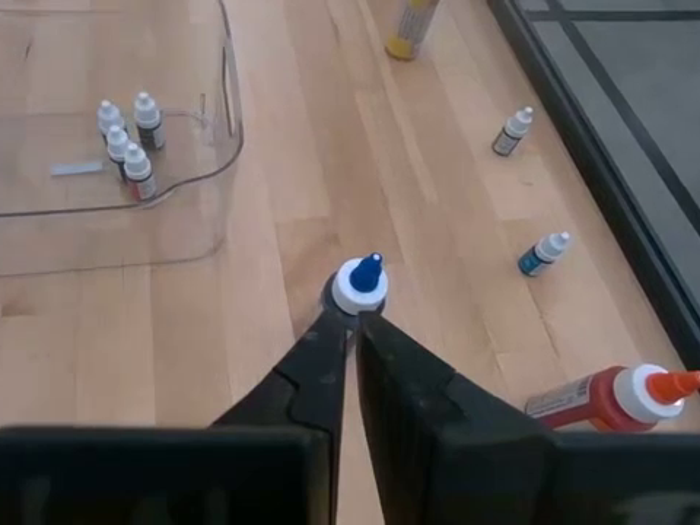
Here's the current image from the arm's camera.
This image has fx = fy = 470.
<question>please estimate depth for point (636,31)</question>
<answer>~2308 mm</answer>
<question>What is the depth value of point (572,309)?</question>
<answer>~368 mm</answer>
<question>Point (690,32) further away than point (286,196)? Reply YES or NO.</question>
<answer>YES</answer>
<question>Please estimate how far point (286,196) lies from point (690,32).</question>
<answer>~2792 mm</answer>
